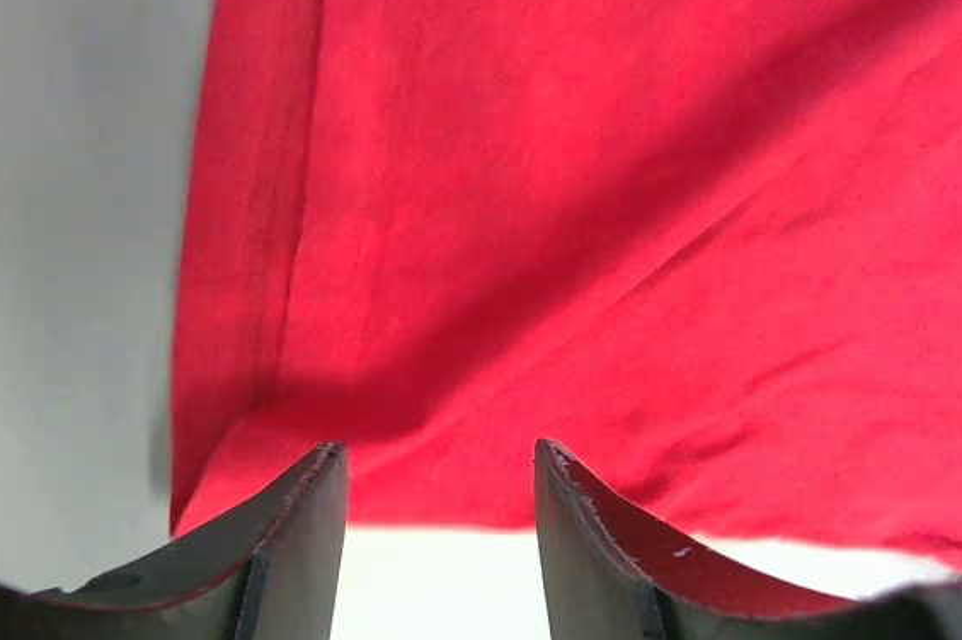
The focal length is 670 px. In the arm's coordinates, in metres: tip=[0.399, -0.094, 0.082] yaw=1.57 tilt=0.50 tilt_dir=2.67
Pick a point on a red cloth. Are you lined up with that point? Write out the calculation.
Red cloth: at (632, 213)
Where the gripper would land: (392, 352)
Offset right in the image ~ 0.072 m
Offset up in the image ~ 0.040 m
Image right, in the arm's axes = (cos(yaw), sin(yaw)) = (cos(1.57), sin(1.57)) = (0.001, 1.000)
Image up, in the arm's axes = (-sin(yaw), cos(yaw)) = (-1.000, 0.001)
Move = offset right * image right + offset up * image up = 0.072 * (0.001, 1.000) + 0.040 * (-1.000, 0.001) = (-0.040, 0.072) m
Target = tip + move = (0.399, -0.094) + (-0.040, 0.072) = (0.359, -0.022) m
Distance to move = sqrt((-0.040)**2 + 0.072**2) = 0.082 m
Lined up (within 0.02 m)? 0.082 >= 0.02, so no
